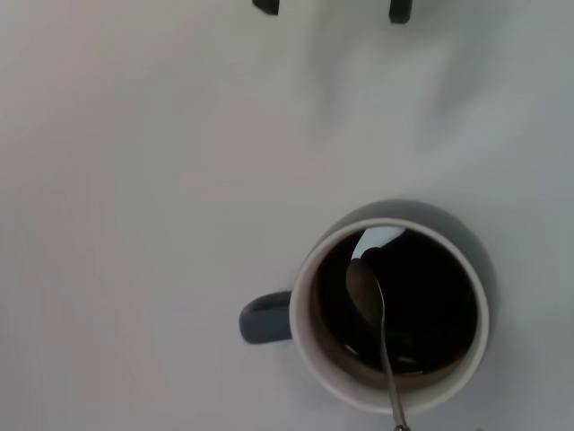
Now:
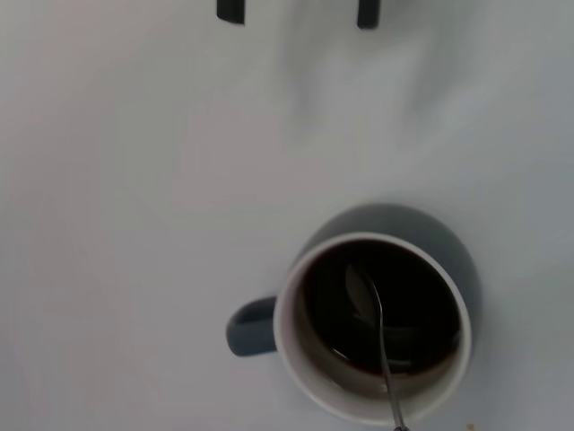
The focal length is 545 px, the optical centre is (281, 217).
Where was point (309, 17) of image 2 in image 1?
[336, 19]
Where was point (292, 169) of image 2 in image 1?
[311, 166]
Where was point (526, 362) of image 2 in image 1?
[537, 368]
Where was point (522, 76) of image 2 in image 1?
[543, 84]
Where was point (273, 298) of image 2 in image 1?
[286, 291]
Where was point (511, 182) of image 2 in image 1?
[529, 187]
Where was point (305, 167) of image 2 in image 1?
[323, 165]
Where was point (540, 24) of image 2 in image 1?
[562, 34]
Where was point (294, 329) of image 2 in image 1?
[308, 319]
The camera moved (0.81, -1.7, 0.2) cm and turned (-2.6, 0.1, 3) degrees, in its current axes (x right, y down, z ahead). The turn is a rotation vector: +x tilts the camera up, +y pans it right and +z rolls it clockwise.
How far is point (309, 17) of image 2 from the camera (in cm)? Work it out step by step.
Same point in image 1: (336, 19)
Lens distortion: small
Without the rotation = (336, 19) rotated by (2.6, -0.1, -3) degrees = (325, -12)
Parallax in y = -12 - 17 = -29 px
Pixels from centre = -12 - 217 = -229 px
Depth = (focal length * move down - pixels from centre * move ahead) / parallax = (545 * (-1.7) - (-229) * 0.2) / (-29) = (-926.5 - (-45.8)) / (-29) = -880.7 / (-29) = 30.4 cm
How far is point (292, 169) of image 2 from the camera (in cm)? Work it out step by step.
Same point in image 1: (311, 166)
Lens distortion: small
Without the rotation = (311, 166) rotated by (2.6, -0.1, -3) degrees = (307, 139)
Parallax in y = 139 - 169 = -30 px
Pixels from centre = 139 - 217 = -78 px
Depth = (focal length * move down - pixels from centre * move ahead) / parallax = (545 * (-1.7) - (-78) * 0.2) / (-30) = (-926.5 - (-15.6)) / (-30) = -910.9 / (-30) = 30.4 cm
